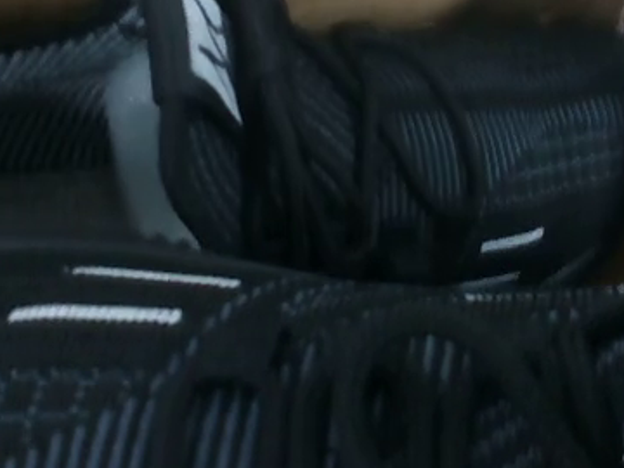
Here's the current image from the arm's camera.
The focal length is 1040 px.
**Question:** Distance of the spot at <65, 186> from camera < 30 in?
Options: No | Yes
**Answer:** Yes

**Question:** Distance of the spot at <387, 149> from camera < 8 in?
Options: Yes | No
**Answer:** No

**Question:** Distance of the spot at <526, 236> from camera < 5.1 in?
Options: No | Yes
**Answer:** No

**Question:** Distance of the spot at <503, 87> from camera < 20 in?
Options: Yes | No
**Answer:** Yes

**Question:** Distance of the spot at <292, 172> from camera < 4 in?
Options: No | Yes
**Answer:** No

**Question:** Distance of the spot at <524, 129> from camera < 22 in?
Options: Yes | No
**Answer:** Yes

